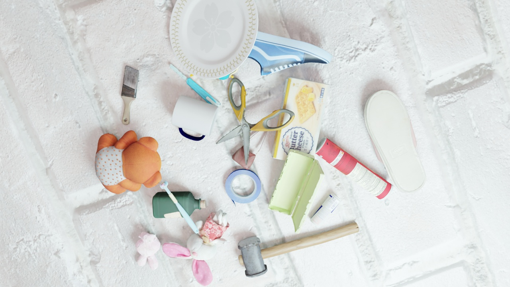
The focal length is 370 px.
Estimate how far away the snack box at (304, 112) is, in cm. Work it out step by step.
Edge pixels: (299, 78), (284, 160)
Real size across the view ≈ 20.9 cm
Size in pixels = sqrt((299 - 284)^2 + (160 - 78)^2) = 83 px
Distance from the camera = focal length * real size / size in pixels = 370 * 20.9 / 83 = 93.2 cm
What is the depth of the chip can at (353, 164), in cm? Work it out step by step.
Edge pixels: (318, 144), (387, 194)
Real size across the view ≈ 22.1 cm
Size in pixels = sqrt((387 - 318)^2 + (194 - 144)^2) = 85 px
Distance from the camera = focal length * real size / size in pixels = 370 * 22.1 / 85 = 96.2 cm
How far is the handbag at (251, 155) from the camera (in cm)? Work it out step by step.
Edge pixels: (263, 132), (243, 168)
Real size across the view ≈ 10.8 cm
Size in pixels = sqrt((263 - 243)^2 + (168 - 132)^2) = 41 px
Distance from the camera = focal length * real size / size in pixels = 370 * 10.8 / 41 = 97.5 cm
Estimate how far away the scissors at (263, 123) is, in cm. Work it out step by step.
Edge pixels: (229, 81), (292, 120)
Real size across the view ≈ 18.7 cm
Size in pixels = sqrt((292 - 229)^2 + (120 - 81)^2) = 74 px
Distance from the camera = focal length * real size / size in pixels = 370 * 18.7 / 74 = 93.5 cm
